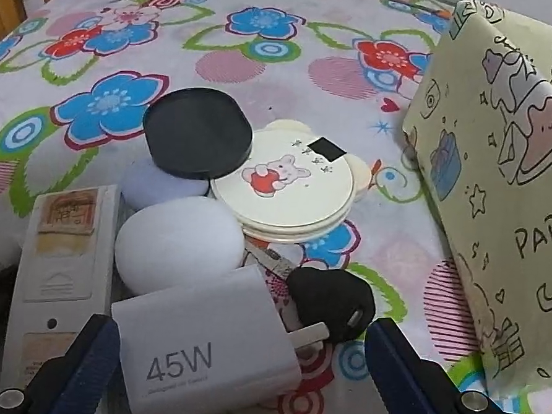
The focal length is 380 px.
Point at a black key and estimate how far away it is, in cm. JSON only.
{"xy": [330, 299], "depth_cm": 15.0}
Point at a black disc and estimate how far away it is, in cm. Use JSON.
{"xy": [197, 138], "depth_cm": 19.7}
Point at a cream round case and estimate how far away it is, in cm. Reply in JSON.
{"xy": [286, 187], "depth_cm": 18.2}
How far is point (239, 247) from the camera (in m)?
0.155
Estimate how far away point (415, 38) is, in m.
0.320
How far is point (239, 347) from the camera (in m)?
0.118
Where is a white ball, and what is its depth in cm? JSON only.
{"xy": [178, 243], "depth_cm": 15.4}
